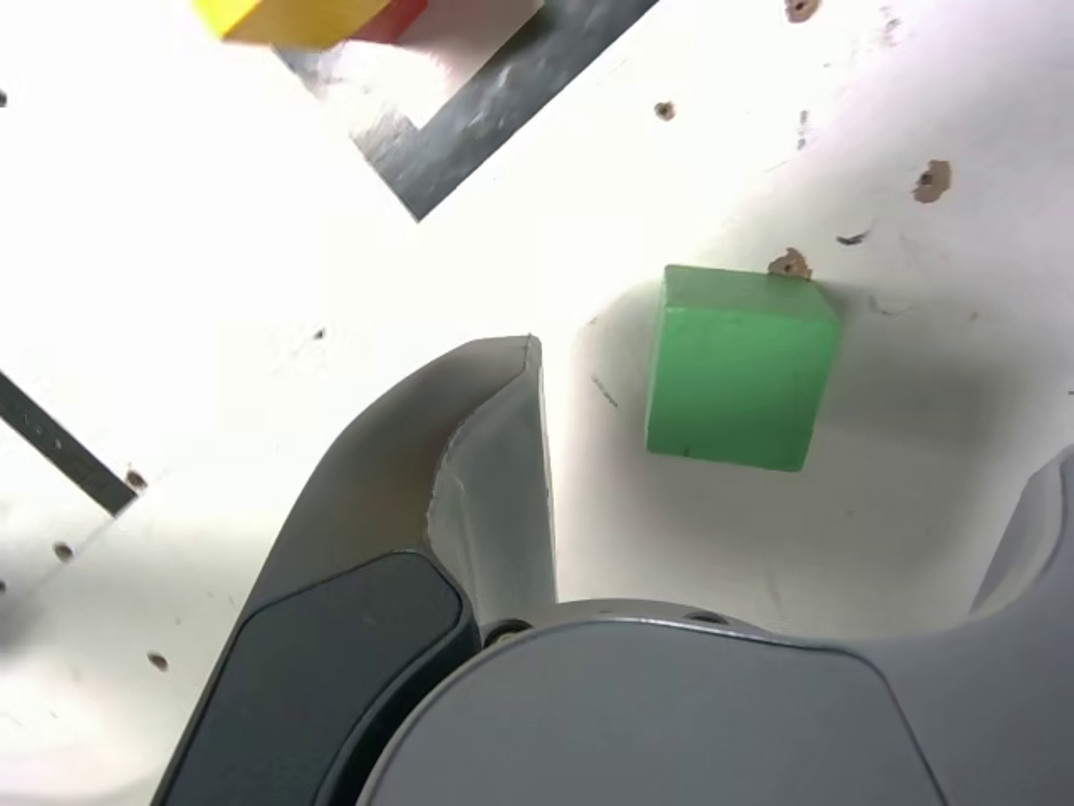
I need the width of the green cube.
Around 4.0 cm.
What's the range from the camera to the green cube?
Around 15.5 cm.
